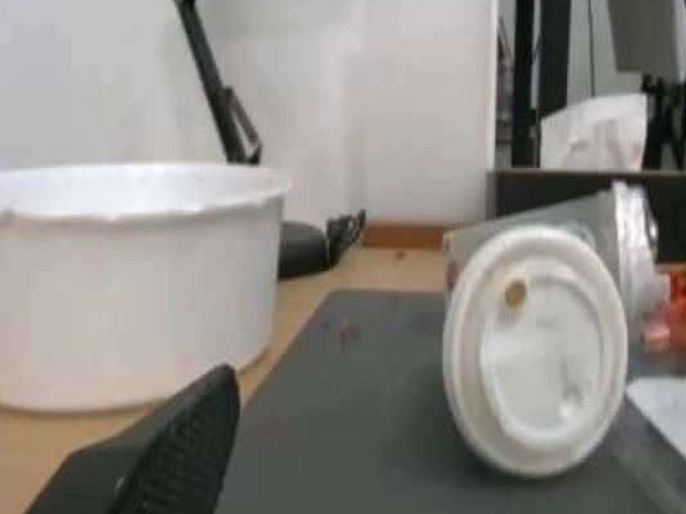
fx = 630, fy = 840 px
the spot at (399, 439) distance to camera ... 333 millimeters
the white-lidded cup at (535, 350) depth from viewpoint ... 276 millimeters
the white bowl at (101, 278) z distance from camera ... 359 millimeters
